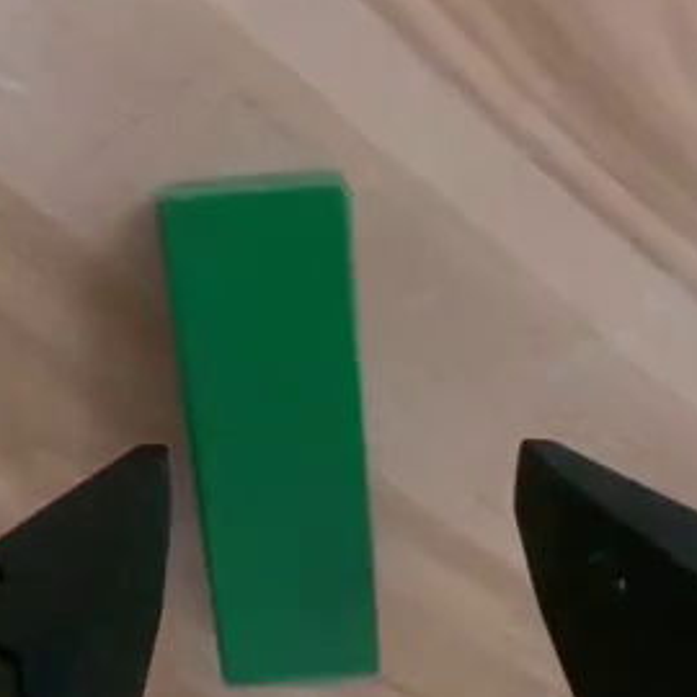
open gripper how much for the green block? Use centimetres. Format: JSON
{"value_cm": 2.3}

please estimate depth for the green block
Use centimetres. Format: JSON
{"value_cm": 10.7}

